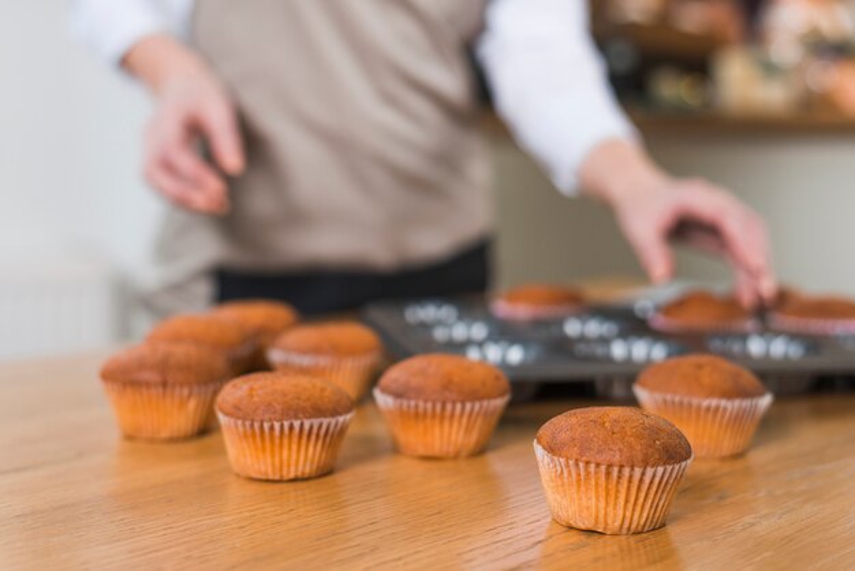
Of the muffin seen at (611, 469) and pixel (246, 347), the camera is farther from pixel (246, 347).
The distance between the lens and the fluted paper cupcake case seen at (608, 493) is 72.2 cm.
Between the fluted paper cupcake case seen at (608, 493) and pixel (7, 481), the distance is 29.2 cm.
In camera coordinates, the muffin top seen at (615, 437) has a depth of 73.7 cm.
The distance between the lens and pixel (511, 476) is 80.3 cm.
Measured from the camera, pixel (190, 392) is 85.9 cm away.
